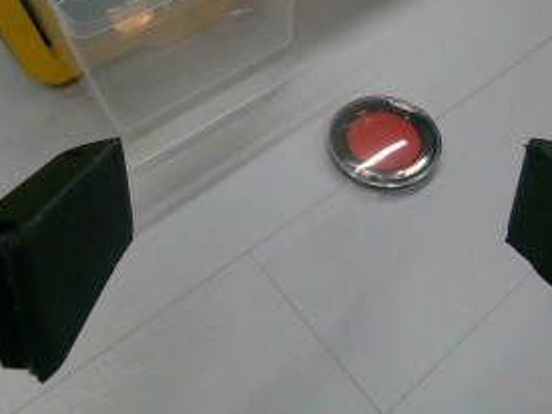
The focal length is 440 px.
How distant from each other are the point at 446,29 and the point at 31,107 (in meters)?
0.275

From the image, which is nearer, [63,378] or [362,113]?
[63,378]

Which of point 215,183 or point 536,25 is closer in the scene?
point 215,183

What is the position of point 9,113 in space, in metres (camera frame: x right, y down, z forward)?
(-0.160, -0.056, 0.265)

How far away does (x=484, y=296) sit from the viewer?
19.6 centimetres

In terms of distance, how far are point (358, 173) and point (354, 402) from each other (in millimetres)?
110

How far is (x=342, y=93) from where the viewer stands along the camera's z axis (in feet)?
0.868

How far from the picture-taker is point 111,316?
0.198 meters

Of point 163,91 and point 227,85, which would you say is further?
point 227,85

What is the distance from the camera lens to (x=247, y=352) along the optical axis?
18.8 centimetres

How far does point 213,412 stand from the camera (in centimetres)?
17.6

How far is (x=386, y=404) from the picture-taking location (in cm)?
17.6

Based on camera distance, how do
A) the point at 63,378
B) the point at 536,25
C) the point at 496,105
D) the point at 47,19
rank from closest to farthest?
the point at 63,378, the point at 47,19, the point at 496,105, the point at 536,25

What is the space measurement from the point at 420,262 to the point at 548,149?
131 millimetres

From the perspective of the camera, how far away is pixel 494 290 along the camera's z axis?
19.8 centimetres

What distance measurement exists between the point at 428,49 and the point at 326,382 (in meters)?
0.221

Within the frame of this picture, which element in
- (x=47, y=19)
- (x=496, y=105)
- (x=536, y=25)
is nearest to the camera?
(x=47, y=19)

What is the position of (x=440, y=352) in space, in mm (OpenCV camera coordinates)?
(71, 62, 185)

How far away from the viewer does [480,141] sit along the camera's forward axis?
0.795 ft

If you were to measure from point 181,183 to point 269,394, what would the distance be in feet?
0.377

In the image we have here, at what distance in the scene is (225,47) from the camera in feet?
0.760

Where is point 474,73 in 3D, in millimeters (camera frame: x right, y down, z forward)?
(127, -85, 271)

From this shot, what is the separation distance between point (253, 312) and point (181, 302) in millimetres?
33
